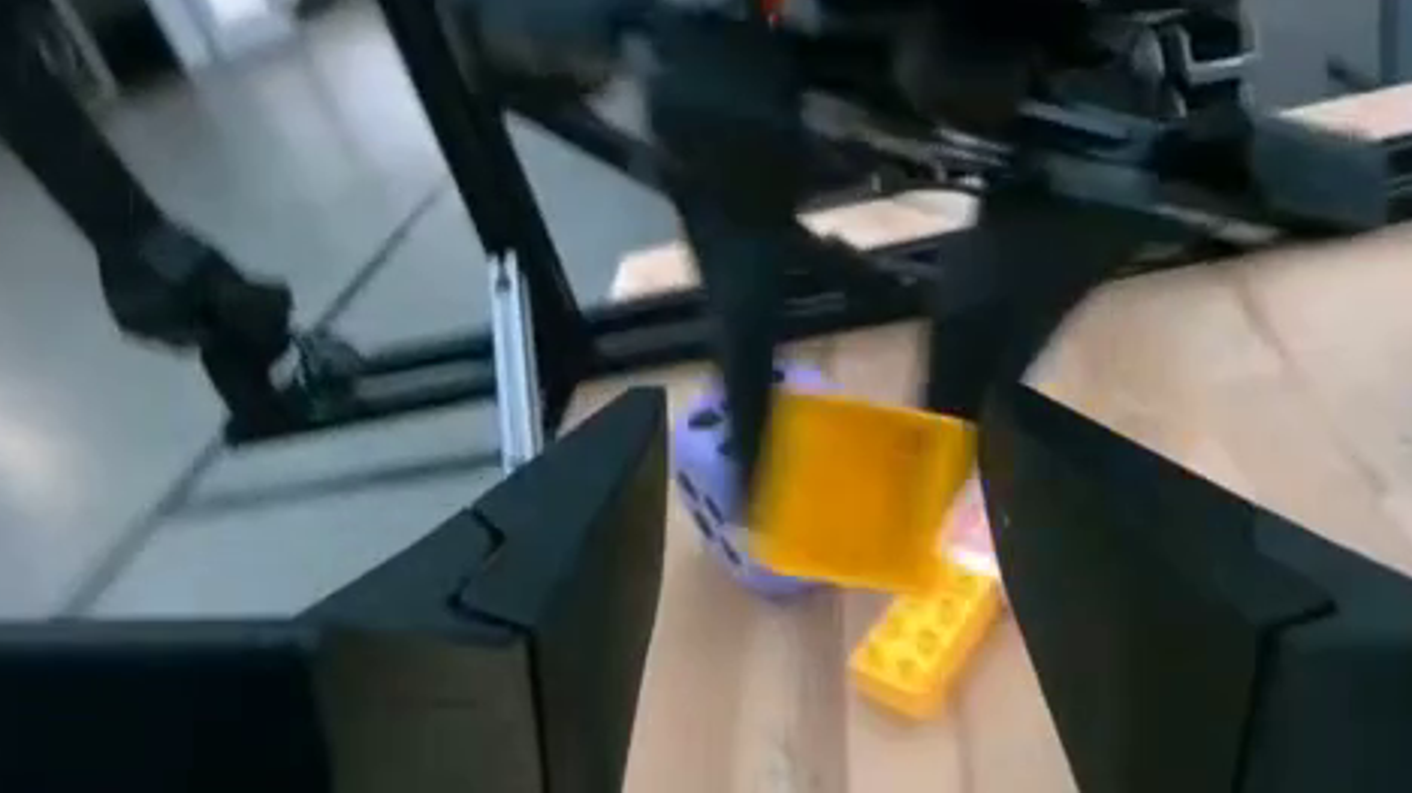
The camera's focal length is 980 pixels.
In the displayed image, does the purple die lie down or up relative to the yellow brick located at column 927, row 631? Up.
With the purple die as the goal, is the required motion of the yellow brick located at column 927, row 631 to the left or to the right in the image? Left.
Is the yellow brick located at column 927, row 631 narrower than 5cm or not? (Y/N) Y.
